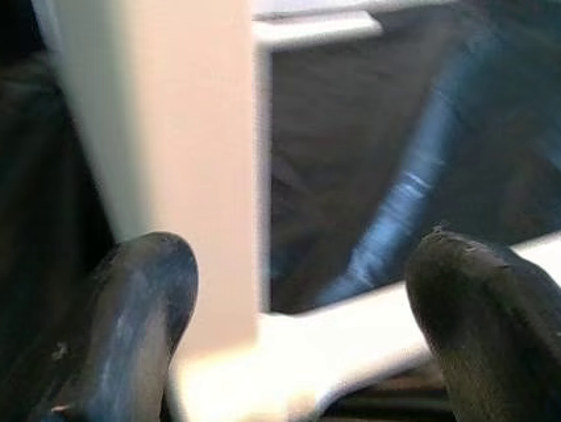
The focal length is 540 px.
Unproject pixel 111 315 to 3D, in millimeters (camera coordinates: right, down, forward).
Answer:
(-22, 14, 68)

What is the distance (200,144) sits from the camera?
0.456 feet

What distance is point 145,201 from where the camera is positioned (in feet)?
0.482

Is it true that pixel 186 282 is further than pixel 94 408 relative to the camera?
Yes

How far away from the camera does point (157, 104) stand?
0.424ft

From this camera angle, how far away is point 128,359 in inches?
2.51

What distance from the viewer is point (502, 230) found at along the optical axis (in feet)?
1.057

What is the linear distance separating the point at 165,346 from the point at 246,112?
7.4 cm

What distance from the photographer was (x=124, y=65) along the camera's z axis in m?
0.123

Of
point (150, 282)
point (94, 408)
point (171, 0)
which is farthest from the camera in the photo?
point (171, 0)

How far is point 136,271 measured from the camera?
0.264 ft

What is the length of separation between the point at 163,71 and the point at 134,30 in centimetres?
1.2

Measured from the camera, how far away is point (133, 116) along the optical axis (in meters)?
0.131

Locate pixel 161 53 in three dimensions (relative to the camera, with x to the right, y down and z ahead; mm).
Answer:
(-27, -36, 122)

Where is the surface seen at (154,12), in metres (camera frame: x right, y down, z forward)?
(-0.028, -0.044, 0.117)

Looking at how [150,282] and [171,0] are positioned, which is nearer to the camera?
[150,282]

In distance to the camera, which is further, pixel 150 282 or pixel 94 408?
pixel 150 282

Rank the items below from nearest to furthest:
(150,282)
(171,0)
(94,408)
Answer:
1. (94,408)
2. (150,282)
3. (171,0)

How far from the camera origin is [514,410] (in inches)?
2.70

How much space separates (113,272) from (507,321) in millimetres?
56

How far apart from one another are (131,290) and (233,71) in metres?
0.073
